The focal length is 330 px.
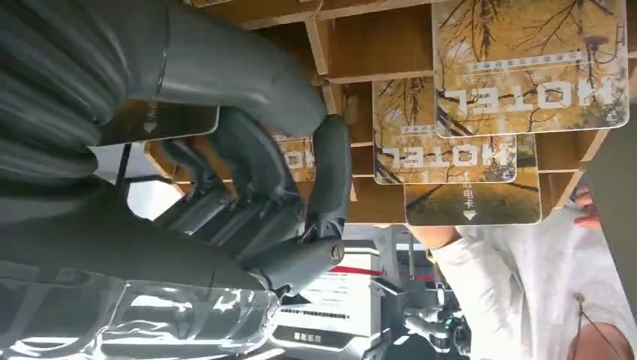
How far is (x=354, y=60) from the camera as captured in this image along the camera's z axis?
0.421ft

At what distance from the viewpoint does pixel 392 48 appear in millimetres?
126

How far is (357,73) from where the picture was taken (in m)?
0.127

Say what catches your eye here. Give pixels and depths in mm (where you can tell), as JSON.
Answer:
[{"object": "lowest card", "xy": [474, 205]}, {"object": "divided wooden box", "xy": [376, 52], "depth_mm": 127}, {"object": "partly hidden card", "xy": [295, 159]}]

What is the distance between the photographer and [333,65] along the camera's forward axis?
12.9 centimetres

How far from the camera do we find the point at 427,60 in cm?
12.2
